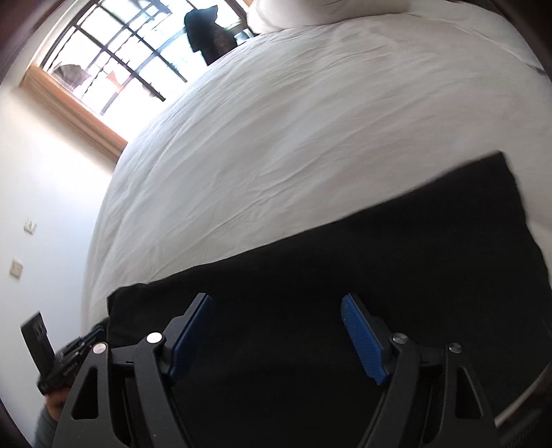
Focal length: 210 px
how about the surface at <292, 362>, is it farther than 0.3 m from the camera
nope
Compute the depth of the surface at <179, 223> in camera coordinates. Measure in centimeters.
I'd estimate 23.5 cm.
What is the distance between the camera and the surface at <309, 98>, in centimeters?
The depth is 23.5 cm.
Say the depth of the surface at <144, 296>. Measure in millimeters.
Roughly 199 mm.
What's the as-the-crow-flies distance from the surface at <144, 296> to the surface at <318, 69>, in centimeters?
Roughly 41.8 cm in a straight line.
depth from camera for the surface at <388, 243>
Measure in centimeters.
Depth: 11.9 cm.
